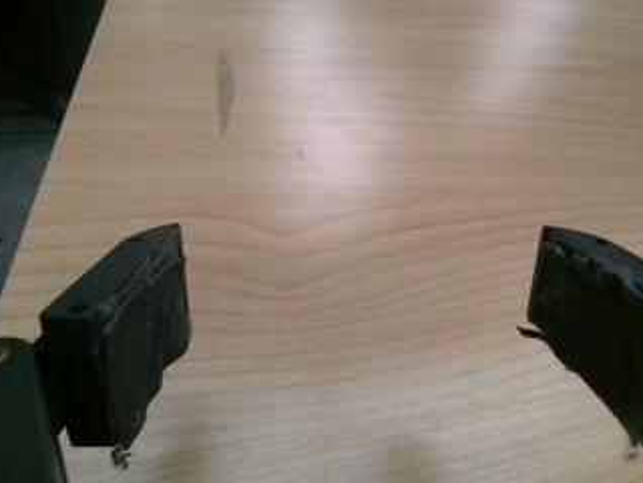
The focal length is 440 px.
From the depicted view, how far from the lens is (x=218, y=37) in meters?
0.26

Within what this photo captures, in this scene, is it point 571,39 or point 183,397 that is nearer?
point 183,397

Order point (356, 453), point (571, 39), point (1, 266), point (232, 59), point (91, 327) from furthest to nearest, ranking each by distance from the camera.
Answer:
point (1, 266) → point (571, 39) → point (232, 59) → point (356, 453) → point (91, 327)

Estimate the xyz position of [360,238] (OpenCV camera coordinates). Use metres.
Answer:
(0.014, -0.001, 0.162)

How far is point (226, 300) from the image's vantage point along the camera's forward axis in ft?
0.44

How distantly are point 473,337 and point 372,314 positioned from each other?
33 millimetres

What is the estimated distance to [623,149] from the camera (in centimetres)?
24.4

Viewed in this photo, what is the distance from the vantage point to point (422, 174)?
0.647ft

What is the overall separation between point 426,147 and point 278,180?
80 mm

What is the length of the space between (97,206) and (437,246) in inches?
4.89

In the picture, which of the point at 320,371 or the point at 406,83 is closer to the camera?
the point at 320,371

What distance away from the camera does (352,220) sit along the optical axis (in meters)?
0.17

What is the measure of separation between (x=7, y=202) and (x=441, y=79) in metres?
0.89

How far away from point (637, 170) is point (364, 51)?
171 millimetres

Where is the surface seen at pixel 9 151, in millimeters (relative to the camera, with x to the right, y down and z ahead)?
(-675, -193, 920)

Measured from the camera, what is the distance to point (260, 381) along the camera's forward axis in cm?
11.8

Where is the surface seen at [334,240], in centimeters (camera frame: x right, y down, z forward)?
(0.5, 0.0, 15.9)

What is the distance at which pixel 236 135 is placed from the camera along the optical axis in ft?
0.64

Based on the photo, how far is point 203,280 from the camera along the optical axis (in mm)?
137

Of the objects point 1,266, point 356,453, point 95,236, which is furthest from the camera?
point 1,266

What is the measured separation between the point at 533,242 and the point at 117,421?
16.2 cm

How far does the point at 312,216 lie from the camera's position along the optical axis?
16.6 centimetres
